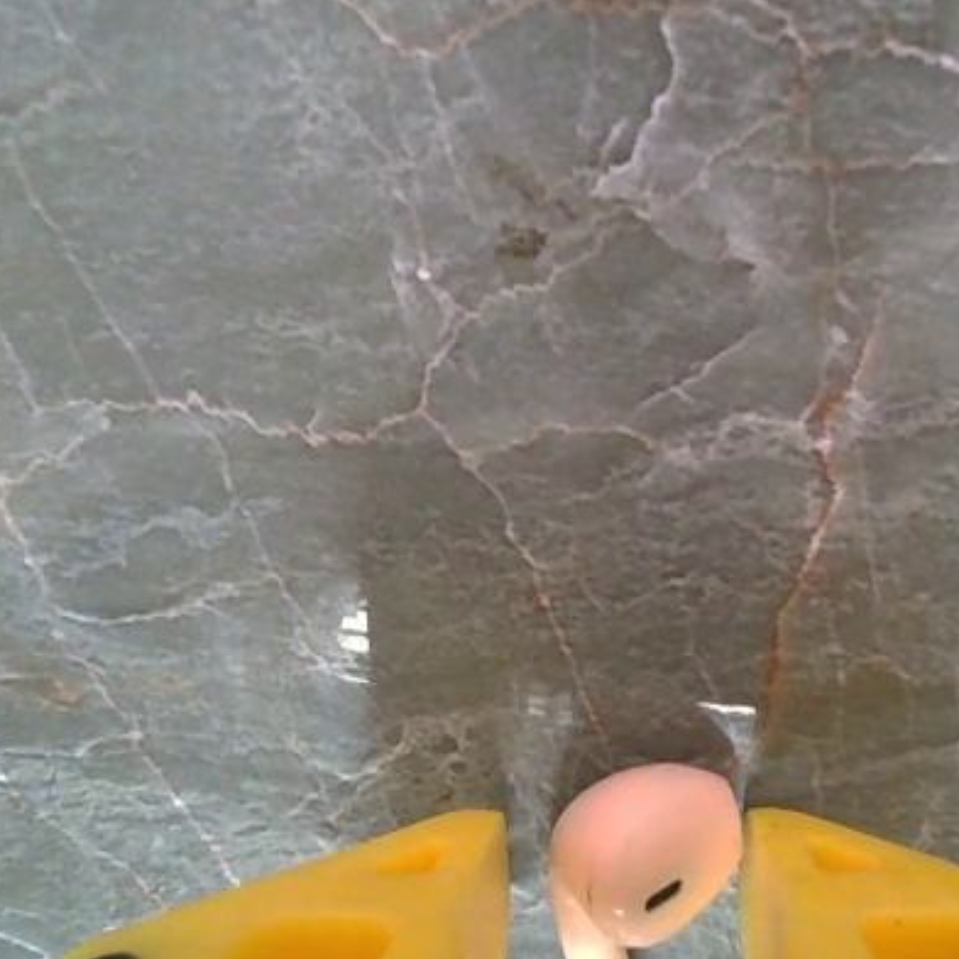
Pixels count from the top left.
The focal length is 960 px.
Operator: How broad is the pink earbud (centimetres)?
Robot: 1.5
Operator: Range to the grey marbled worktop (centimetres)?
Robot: 7.1
